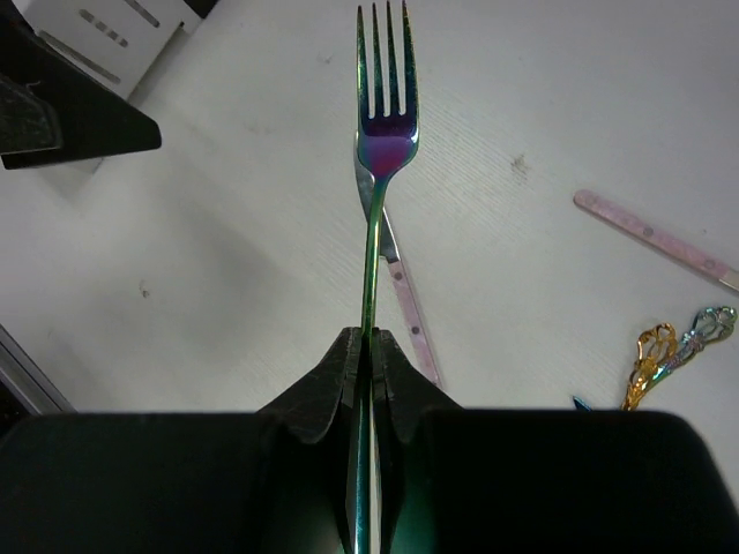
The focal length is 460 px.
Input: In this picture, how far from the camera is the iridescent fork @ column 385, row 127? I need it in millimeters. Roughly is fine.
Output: ~164 mm
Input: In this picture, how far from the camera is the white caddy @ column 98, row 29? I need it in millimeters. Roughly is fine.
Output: ~364 mm
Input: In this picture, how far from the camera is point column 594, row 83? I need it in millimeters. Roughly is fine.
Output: ~353 mm
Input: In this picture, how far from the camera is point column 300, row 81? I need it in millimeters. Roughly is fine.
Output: ~408 mm
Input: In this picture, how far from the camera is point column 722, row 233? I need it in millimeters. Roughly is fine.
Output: ~329 mm
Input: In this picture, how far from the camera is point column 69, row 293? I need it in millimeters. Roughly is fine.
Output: ~451 mm
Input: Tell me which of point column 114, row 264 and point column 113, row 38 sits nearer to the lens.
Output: Point column 113, row 38
